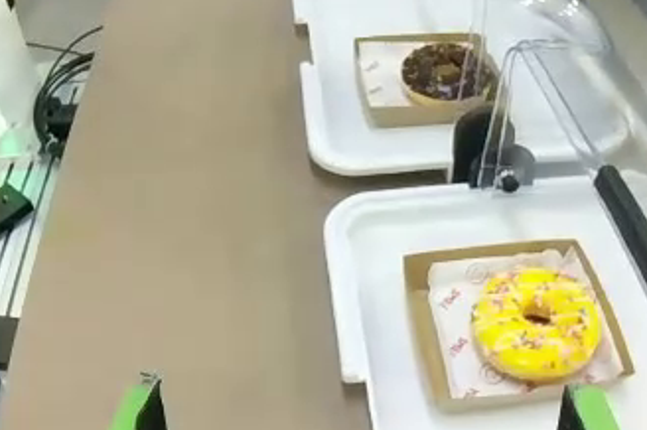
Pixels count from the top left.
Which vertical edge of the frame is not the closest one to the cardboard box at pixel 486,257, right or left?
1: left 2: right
1: left
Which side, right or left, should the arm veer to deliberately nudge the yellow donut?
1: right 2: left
1: right
